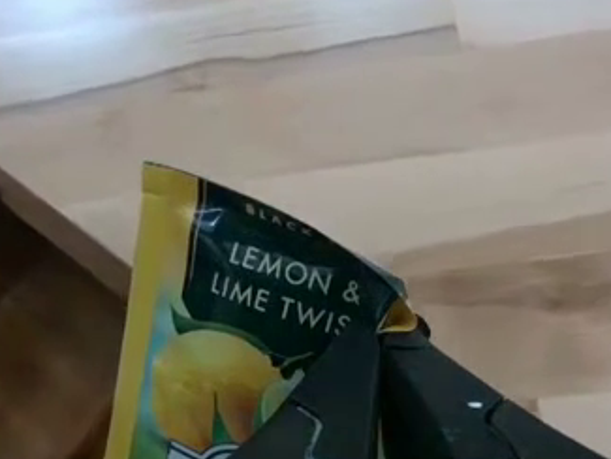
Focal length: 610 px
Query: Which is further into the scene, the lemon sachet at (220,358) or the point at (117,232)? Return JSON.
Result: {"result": "point at (117,232)"}
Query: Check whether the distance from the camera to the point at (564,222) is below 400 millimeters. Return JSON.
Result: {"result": true}
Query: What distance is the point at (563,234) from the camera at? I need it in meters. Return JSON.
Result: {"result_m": 0.199}
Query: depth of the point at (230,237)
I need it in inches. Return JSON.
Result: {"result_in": 4.5}
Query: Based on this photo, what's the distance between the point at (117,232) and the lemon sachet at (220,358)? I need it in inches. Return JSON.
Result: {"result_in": 5.2}
